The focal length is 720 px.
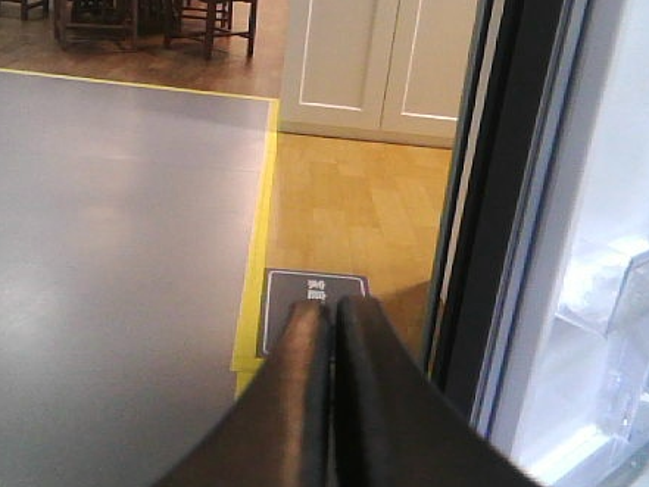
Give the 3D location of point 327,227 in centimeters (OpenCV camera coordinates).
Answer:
(1.0, -5.6, 250.9)

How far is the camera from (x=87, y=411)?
5.142ft

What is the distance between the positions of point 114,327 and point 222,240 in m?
0.566

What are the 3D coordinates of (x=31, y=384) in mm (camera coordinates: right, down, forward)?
(-631, 302, 1624)

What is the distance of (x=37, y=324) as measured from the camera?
1829mm

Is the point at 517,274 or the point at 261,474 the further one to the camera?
the point at 517,274

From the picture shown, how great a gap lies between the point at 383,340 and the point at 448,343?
0.672m

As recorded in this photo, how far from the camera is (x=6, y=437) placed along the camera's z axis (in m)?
1.477

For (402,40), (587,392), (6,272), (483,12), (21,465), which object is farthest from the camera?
(402,40)

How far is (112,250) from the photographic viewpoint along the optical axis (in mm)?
2201

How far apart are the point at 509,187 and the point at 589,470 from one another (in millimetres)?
457

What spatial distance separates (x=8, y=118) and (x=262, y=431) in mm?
3443

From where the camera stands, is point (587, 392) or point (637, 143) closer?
point (637, 143)

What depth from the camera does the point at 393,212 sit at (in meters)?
2.694

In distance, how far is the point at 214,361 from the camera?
175.9 centimetres

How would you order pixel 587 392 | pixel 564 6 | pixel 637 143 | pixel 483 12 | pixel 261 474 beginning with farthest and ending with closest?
pixel 483 12 > pixel 587 392 > pixel 637 143 > pixel 564 6 > pixel 261 474

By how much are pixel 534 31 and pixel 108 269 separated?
5.599ft

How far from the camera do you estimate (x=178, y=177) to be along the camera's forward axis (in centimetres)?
277.0

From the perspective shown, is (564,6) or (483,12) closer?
(564,6)

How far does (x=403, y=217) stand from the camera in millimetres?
2660

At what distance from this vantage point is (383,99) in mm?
3397

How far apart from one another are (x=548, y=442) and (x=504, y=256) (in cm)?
32.1

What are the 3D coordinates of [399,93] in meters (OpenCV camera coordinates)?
(0.354, -0.708, 3.382)
